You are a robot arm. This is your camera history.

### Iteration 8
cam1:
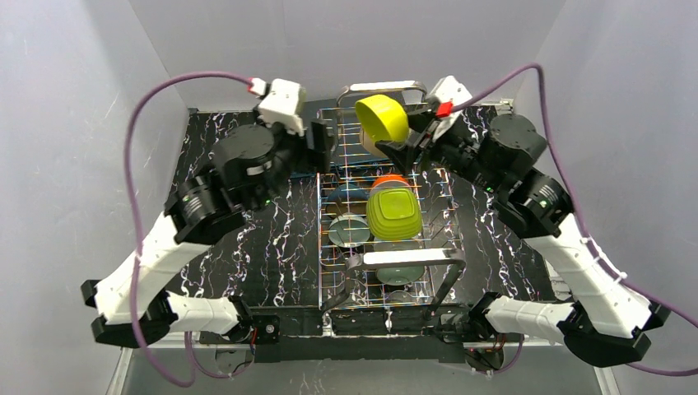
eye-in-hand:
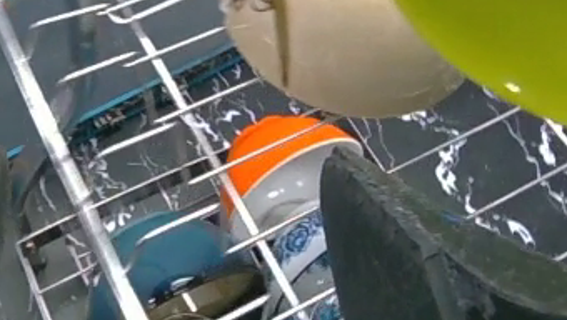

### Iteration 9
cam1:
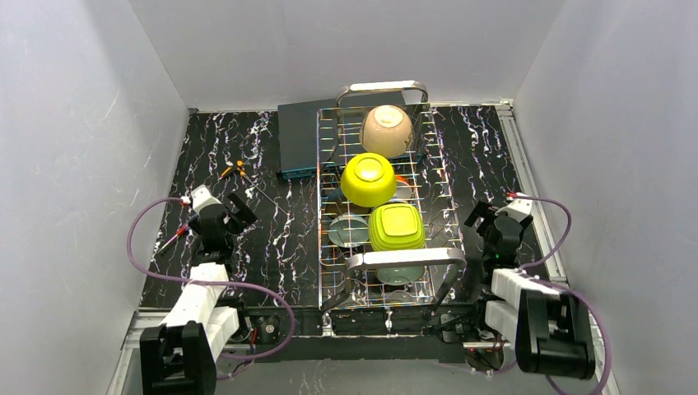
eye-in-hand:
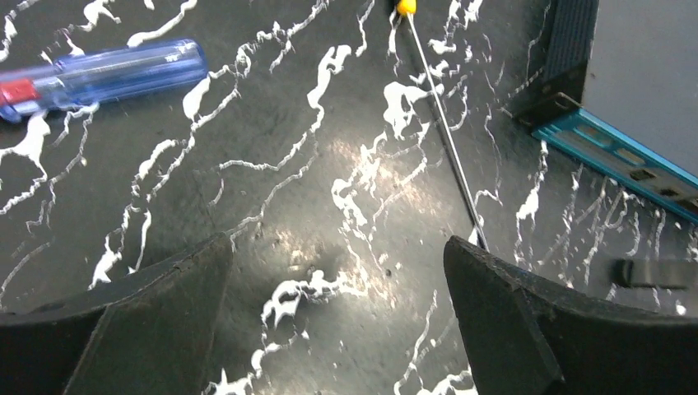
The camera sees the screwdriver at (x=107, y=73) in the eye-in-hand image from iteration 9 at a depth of eighteen centimetres.
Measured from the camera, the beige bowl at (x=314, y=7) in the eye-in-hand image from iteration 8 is twenty-six centimetres away.
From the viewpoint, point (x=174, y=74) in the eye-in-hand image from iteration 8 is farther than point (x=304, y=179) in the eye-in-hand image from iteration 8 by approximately thirteen centimetres.
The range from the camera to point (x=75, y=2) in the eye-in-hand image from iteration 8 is thirty centimetres.
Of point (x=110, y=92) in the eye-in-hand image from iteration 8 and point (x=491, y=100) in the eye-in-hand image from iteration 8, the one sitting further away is point (x=491, y=100) in the eye-in-hand image from iteration 8.
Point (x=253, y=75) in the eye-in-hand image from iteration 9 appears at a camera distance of twenty-two centimetres.
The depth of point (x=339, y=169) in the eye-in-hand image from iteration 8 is fourteen centimetres.
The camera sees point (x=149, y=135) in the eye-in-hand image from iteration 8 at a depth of sixty-two centimetres.
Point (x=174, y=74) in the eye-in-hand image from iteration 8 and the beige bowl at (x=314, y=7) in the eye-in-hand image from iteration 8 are thirty-nine centimetres apart.
